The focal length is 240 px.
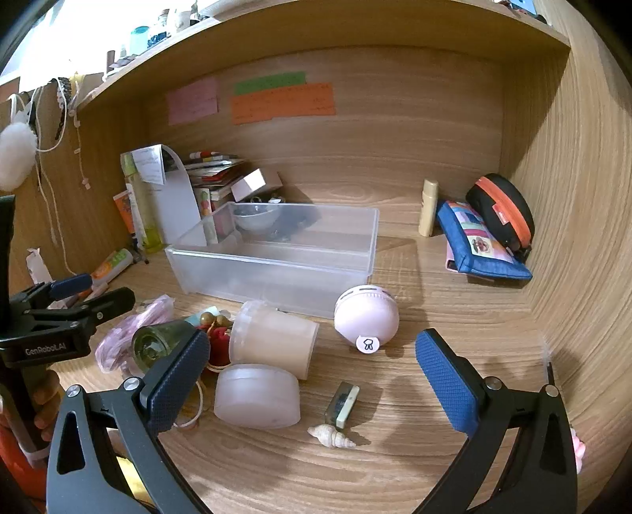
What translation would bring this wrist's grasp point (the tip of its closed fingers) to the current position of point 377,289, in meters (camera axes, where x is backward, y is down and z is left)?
(-0.088, -0.013, -0.059)

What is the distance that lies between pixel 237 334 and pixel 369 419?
132 millimetres

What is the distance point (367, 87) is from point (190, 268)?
0.40m

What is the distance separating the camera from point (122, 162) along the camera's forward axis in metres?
0.36

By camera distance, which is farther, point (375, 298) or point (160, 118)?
point (160, 118)

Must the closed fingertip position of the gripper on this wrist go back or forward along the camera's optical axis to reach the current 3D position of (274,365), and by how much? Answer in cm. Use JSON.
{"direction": "forward", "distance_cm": 5.4}

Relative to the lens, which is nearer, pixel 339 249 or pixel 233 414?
pixel 233 414

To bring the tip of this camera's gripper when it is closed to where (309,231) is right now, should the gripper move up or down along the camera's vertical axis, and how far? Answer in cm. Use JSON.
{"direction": "up", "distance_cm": 8.9}

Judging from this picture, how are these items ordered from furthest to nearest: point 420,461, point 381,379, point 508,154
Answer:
point 508,154
point 381,379
point 420,461

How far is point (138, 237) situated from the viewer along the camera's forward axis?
1.499 ft

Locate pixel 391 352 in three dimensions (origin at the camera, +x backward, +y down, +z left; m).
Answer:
(-0.226, 0.090, -0.080)

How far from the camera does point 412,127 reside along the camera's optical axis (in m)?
0.35

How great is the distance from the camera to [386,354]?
226mm

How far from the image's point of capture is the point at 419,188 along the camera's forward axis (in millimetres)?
413

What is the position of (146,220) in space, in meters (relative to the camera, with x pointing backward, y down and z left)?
(-0.411, -0.087, 0.337)

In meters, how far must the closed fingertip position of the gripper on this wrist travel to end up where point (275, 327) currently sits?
0.07

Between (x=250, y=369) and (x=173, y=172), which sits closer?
(x=250, y=369)

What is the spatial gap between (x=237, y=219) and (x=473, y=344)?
1.333 feet

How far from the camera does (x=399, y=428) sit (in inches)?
6.23

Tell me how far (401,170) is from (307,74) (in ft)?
0.81

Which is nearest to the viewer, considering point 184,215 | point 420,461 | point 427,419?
point 420,461

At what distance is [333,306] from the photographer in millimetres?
260

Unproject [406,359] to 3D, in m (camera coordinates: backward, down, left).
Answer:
(-0.217, 0.095, -0.094)

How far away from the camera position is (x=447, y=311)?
26.2cm

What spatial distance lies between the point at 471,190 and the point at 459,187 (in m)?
0.05

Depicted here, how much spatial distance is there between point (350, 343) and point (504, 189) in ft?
0.97

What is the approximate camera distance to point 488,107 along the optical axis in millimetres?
280
